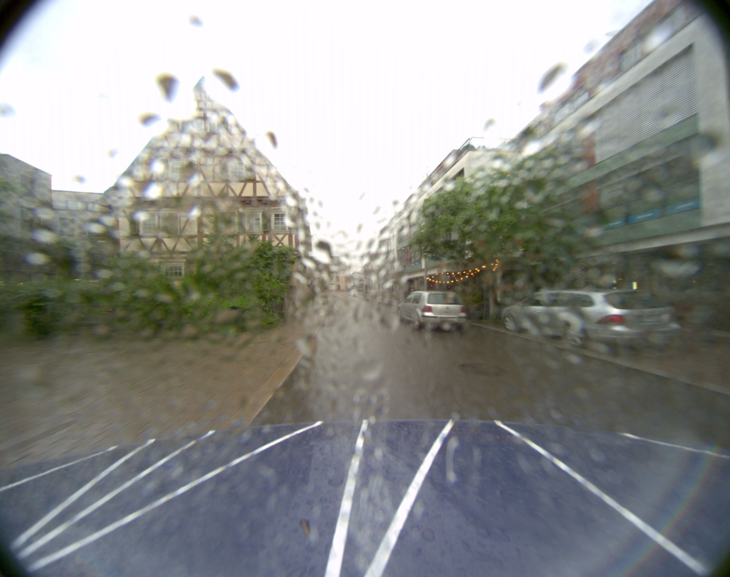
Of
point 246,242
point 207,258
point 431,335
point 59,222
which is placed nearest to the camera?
point 431,335

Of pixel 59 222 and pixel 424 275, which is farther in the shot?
pixel 59 222

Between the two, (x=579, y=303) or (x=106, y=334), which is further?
(x=106, y=334)

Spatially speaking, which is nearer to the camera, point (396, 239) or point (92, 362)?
point (92, 362)

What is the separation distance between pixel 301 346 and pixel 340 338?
1504 mm

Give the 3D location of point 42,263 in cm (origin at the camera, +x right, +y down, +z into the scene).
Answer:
(-2584, -220, 2045)

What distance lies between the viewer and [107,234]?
118 ft

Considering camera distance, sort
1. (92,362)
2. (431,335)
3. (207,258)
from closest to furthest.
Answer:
(92,362) < (431,335) < (207,258)

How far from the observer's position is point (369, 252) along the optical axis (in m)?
48.3

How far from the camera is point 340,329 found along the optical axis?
10538 millimetres

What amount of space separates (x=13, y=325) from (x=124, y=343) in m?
3.80

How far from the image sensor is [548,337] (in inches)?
287

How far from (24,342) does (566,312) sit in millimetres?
16392

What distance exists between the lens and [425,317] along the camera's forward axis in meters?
8.32

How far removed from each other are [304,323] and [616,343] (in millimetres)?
10582

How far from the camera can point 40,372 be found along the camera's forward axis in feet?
17.2

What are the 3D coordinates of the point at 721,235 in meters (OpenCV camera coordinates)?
(10.54, -1.65, 7.62)

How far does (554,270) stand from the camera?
33.3 feet

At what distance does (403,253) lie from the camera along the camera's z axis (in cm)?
2822

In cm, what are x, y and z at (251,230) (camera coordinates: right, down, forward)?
(-665, -349, 1478)

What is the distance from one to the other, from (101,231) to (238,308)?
4304cm

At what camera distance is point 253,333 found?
8865 mm

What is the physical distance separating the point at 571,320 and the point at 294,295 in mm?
11827
